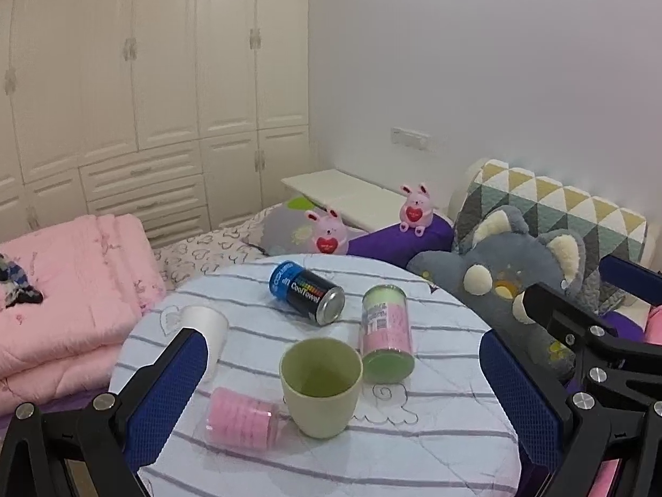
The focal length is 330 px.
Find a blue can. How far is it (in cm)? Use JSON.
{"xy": [308, 293], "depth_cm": 47.5}
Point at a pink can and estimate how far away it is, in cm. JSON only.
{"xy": [385, 329], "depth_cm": 39.1}
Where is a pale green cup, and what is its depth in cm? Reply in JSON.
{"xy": [320, 370], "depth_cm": 33.9}
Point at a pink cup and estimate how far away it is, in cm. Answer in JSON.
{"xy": [240, 421], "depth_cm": 27.8}
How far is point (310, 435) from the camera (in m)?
0.31
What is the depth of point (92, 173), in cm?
150.0
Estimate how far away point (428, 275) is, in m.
0.99
